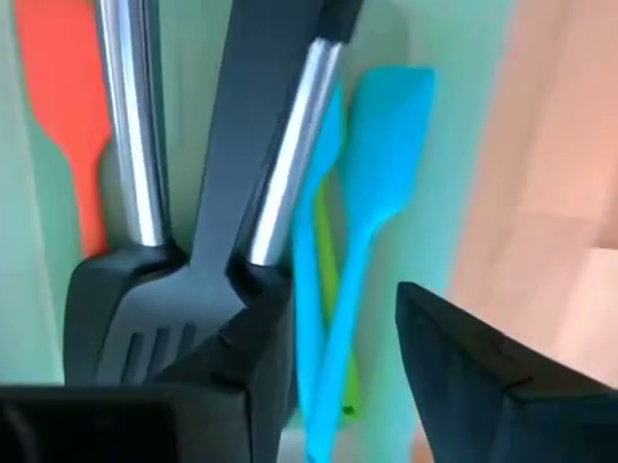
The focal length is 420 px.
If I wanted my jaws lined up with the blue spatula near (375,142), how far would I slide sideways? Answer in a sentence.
The lateral offset of the blue spatula near (375,142) from the gripper fingertips is 0.015 m right.

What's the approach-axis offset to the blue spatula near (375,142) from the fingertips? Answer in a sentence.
Projected onto the approach axis, the distance from the fingertips to the blue spatula near (375,142) comes to 0.071 m.

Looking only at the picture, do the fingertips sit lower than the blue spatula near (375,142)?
Yes.

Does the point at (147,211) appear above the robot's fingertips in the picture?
Yes.

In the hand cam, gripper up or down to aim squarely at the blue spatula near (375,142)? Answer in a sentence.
For the fingers to point right at the blue spatula near (375,142), the wrist-cam view says move up.

